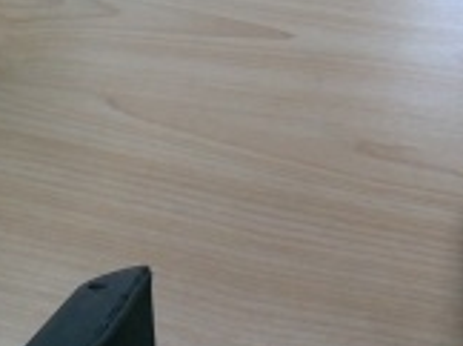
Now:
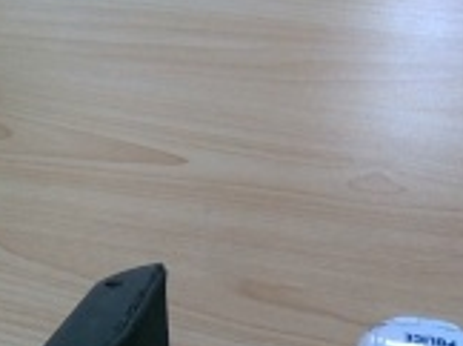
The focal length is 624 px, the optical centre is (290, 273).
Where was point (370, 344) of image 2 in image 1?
out of view
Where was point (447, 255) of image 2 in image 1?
out of view
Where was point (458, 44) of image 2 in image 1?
out of view
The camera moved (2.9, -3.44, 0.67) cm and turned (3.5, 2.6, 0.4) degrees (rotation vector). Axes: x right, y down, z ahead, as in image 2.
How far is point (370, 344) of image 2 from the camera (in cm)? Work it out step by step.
Same point in image 1: out of view, so can't triangulate
Depth ≈ 17.1 cm
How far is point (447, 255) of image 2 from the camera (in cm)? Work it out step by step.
Same point in image 1: out of view, so can't triangulate
Depth ≈ 21.6 cm
